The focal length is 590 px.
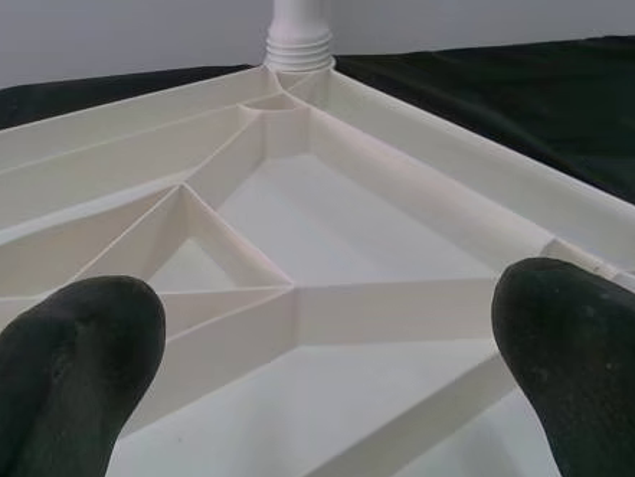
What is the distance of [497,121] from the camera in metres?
0.461

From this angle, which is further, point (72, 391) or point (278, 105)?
point (278, 105)

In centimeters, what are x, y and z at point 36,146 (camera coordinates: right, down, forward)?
(-15.1, -5.0, 30.5)

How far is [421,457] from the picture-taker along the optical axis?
192 mm

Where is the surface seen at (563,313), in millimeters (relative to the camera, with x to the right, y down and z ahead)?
(35, 11, 85)

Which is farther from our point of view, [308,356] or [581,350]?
[308,356]

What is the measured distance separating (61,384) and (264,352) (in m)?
0.157

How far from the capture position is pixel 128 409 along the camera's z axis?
89mm

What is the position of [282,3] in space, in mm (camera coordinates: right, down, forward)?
(-24, -158, 397)

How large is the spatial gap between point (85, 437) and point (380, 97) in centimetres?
35.2

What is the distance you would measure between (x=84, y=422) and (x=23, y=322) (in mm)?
15

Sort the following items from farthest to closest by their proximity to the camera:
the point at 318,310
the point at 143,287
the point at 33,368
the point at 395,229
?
the point at 395,229
the point at 318,310
the point at 143,287
the point at 33,368

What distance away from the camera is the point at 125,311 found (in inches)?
3.52

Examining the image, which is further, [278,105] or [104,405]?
[278,105]

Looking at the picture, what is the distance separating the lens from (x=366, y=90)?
406 mm

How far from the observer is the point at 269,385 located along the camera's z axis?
0.215m

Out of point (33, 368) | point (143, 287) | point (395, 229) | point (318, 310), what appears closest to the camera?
point (33, 368)

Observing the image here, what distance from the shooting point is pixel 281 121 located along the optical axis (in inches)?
14.86

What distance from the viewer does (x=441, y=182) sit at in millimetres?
291

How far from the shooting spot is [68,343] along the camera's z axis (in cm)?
7.0

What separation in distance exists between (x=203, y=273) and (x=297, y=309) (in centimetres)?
6.8

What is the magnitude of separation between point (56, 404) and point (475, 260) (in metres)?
0.239
